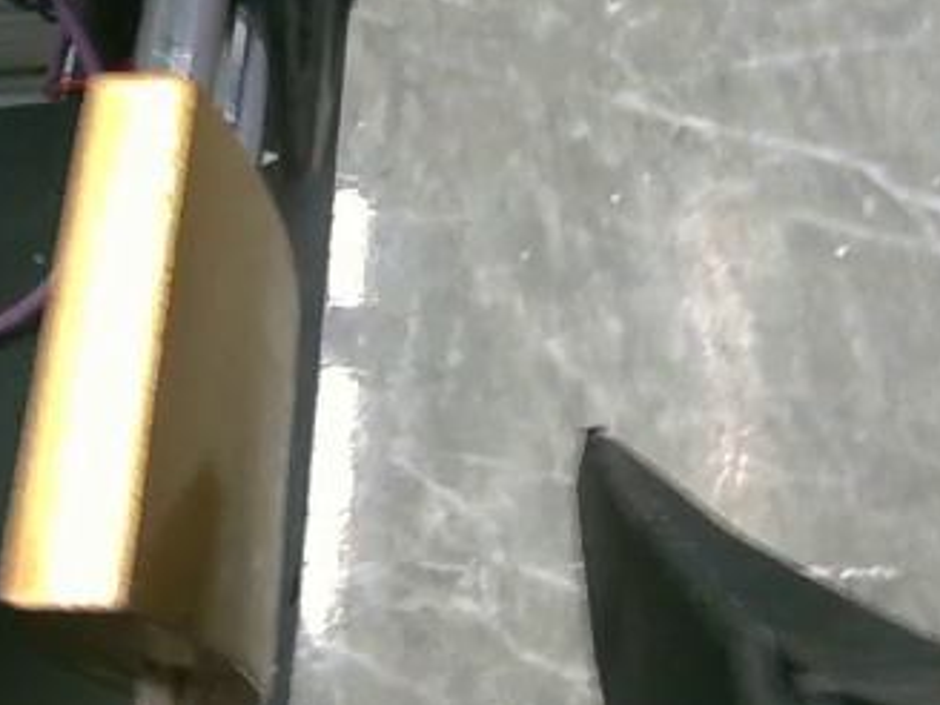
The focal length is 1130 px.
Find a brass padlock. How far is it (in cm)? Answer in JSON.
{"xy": [147, 491], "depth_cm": 8.3}
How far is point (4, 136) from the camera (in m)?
0.50
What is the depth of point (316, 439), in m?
0.44
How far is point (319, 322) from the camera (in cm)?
45.8
